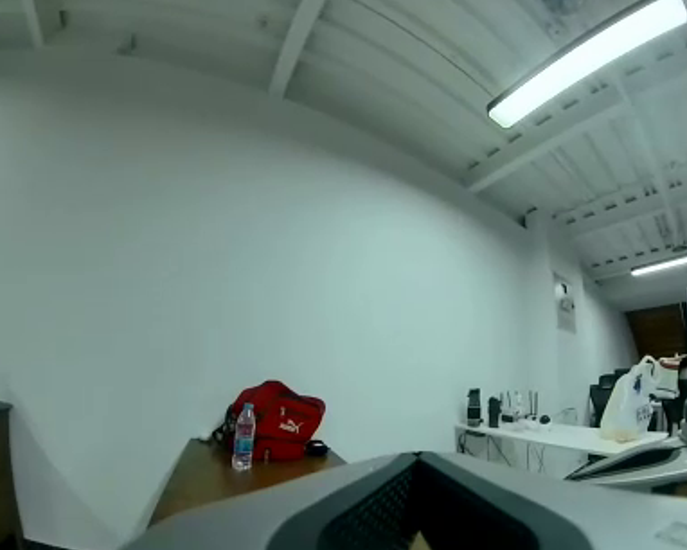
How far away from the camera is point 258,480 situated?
67.0cm

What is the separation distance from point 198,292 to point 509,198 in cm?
266.8

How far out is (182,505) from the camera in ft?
1.519

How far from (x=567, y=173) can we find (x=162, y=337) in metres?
3.079

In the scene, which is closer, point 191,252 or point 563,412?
point 191,252

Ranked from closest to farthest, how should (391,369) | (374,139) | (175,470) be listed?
(175,470) → (391,369) → (374,139)

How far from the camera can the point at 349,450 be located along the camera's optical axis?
3.920ft

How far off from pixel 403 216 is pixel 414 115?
77.3 cm

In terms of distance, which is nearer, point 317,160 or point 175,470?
point 175,470

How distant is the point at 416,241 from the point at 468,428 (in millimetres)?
1262

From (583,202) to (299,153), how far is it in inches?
106.38

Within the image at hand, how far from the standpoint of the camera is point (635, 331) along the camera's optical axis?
3.023m

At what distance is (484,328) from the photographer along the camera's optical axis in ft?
5.866

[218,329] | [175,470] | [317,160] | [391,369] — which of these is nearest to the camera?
[175,470]

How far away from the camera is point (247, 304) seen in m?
1.252

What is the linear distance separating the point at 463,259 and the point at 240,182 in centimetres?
152.2

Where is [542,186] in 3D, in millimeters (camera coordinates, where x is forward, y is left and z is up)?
(2112, -1787, 921)

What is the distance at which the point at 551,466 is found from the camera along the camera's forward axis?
4.896 feet

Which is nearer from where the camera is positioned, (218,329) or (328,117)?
(218,329)

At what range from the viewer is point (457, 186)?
6.997ft

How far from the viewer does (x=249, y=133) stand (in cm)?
151.9

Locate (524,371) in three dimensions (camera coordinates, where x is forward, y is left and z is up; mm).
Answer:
(1857, -1514, -783)

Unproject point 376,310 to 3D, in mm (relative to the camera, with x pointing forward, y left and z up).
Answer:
(1489, -181, -192)
